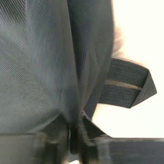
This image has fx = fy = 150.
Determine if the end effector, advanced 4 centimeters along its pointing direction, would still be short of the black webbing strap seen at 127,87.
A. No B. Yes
A.
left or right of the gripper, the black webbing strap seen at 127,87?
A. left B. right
B.
